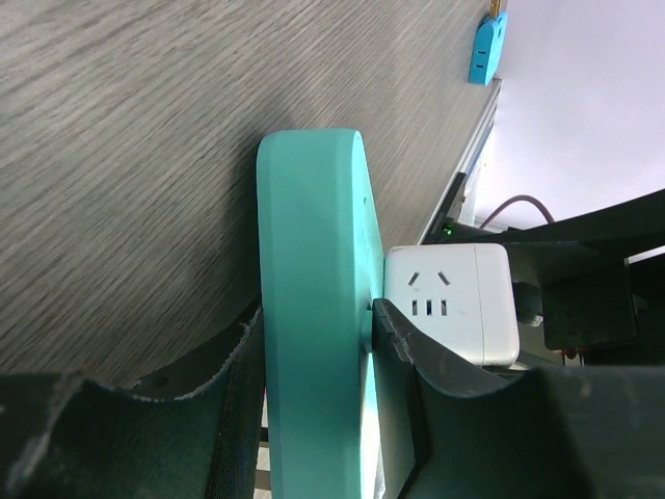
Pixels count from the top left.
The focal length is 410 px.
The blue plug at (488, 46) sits thirty-three centimetres from the gripper's fingertips.
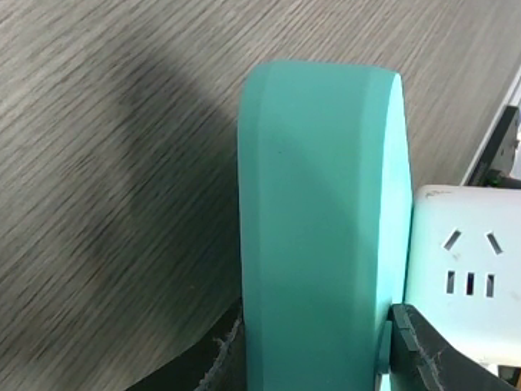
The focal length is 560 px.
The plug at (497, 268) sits seven centimetres from the gripper's fingertips.
